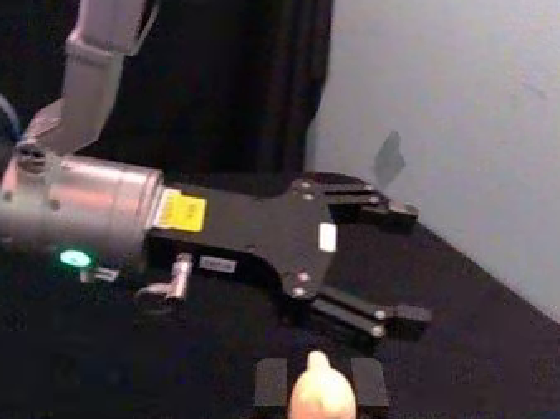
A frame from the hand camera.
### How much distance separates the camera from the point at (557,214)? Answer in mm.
569mm

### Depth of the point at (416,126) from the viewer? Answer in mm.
762mm

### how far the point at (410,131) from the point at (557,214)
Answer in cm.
24cm

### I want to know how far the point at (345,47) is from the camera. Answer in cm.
91cm

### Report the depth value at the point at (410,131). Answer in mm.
774mm

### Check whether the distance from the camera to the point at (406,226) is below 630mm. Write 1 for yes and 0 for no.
1

